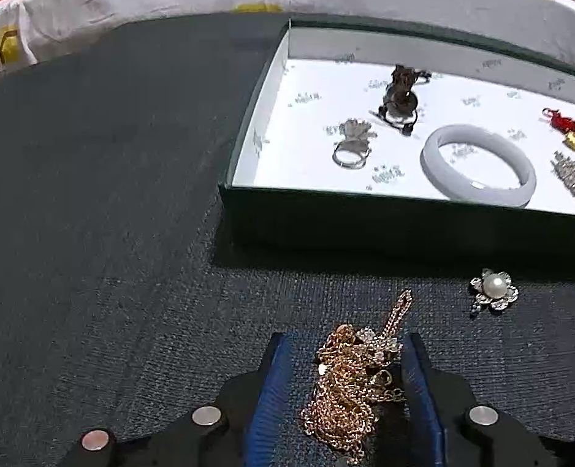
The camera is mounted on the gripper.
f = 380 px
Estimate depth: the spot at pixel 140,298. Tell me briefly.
5.8 inches.

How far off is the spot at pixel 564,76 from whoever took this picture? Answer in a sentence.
The camera is 10.2 inches from the spot at pixel 564,76.

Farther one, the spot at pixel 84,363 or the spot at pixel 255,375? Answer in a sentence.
I'd go with the spot at pixel 84,363.

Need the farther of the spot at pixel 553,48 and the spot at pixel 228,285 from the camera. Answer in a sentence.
The spot at pixel 553,48, it's more distant.

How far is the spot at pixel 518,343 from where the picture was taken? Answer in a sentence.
The camera is 5.0 inches from the spot at pixel 518,343.

